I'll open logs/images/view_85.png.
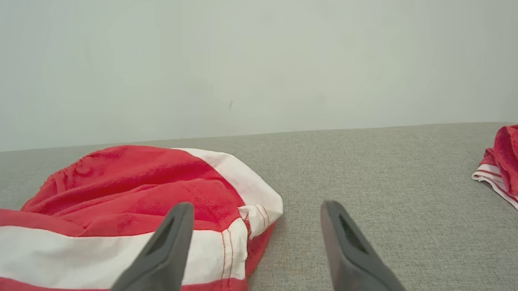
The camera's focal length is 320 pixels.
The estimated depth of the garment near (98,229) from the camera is 0.211 m.
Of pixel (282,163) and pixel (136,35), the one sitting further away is pixel (136,35).
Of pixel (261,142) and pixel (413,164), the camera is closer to pixel (413,164).
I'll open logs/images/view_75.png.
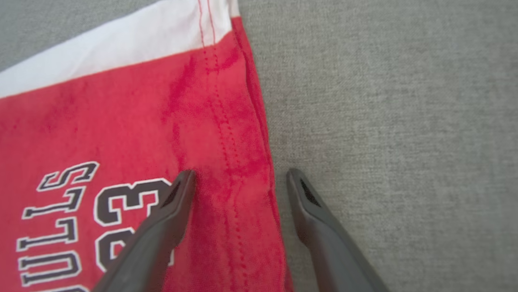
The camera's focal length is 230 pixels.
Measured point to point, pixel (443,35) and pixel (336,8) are 0.052 m apart.
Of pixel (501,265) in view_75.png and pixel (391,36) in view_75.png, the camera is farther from pixel (391,36) in view_75.png.
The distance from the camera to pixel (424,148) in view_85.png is 0.375 m.
